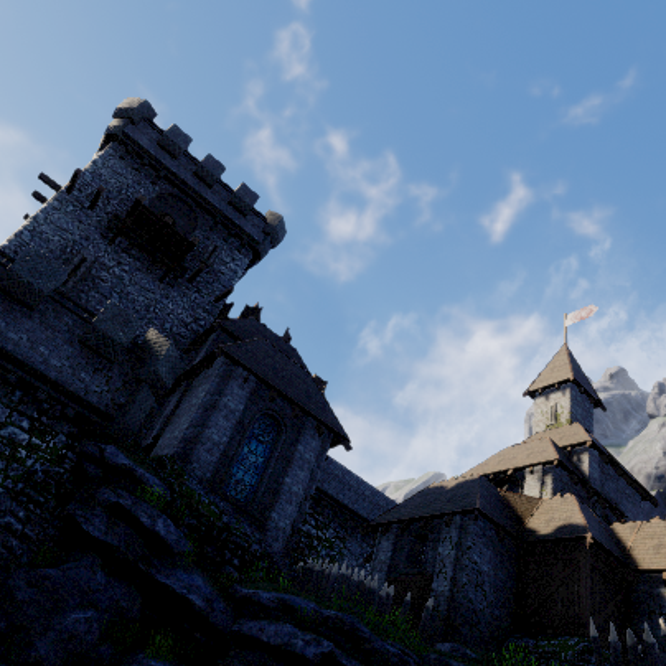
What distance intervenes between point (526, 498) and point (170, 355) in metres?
18.4

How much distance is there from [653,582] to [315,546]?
782 inches

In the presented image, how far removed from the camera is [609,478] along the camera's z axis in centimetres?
3183

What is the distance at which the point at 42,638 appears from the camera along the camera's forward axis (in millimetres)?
13197

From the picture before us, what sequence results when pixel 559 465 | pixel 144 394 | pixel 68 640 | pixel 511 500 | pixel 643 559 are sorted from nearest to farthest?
pixel 68 640, pixel 144 394, pixel 643 559, pixel 511 500, pixel 559 465

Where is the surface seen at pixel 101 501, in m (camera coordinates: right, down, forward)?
(-6.89, 5.01, 15.31)

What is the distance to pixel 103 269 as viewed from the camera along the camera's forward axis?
25.4 m

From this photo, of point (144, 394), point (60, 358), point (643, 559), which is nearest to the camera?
point (60, 358)

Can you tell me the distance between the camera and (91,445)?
53.8ft

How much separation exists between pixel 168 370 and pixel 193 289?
396 inches

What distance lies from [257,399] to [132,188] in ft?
48.4

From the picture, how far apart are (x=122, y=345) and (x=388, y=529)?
1548 cm

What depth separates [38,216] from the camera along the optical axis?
80.0 ft

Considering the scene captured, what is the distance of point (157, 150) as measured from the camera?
29.6m

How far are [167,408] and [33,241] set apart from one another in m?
9.94

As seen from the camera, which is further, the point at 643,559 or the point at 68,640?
the point at 643,559

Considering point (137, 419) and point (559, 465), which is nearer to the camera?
point (137, 419)

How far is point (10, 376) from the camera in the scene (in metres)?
15.8

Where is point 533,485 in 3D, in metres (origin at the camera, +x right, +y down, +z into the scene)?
(10.66, 8.18, 28.61)

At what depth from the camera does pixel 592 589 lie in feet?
67.3

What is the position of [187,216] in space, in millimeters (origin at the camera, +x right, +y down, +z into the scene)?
(-8430, -6653, 30027)

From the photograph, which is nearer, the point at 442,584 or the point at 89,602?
the point at 89,602

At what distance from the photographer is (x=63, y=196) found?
83.7 ft
